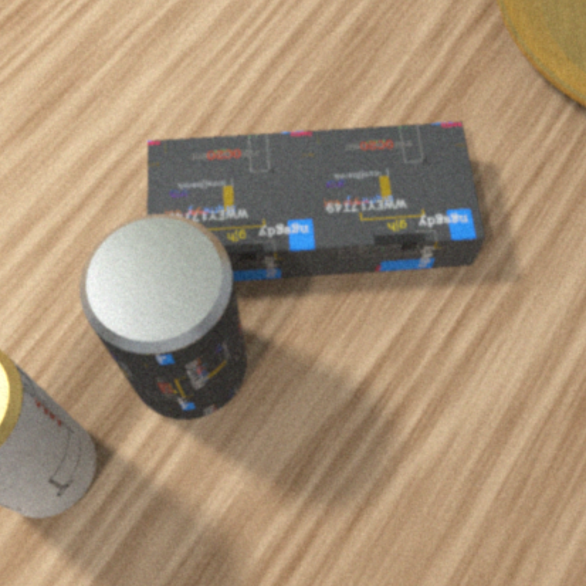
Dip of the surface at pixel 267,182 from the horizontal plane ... 0°
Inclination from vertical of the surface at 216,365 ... 0°
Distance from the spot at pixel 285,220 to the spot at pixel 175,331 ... 13 cm
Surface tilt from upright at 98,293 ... 90°
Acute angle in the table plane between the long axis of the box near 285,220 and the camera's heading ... 86°
